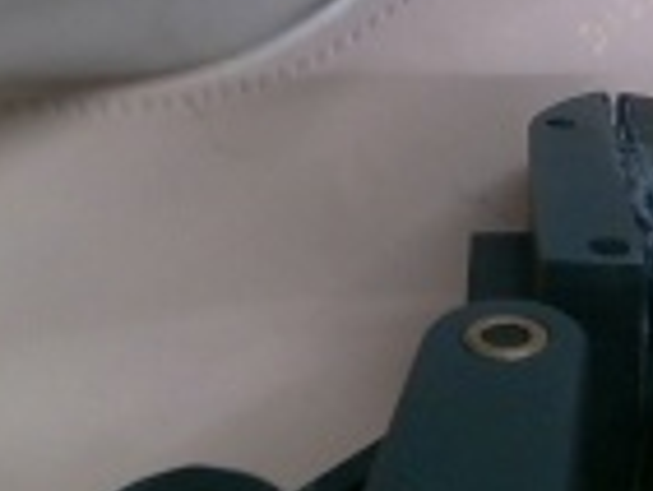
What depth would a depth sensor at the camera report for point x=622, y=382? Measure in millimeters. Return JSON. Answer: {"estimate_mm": 81}
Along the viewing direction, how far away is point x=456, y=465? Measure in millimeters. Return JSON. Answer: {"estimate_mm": 63}
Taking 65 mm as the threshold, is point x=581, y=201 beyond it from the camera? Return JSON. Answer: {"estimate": true}
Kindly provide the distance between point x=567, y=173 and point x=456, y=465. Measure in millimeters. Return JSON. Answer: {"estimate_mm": 41}
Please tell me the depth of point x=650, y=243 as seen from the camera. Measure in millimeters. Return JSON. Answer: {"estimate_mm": 84}
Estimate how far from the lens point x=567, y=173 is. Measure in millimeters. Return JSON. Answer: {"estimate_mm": 96}
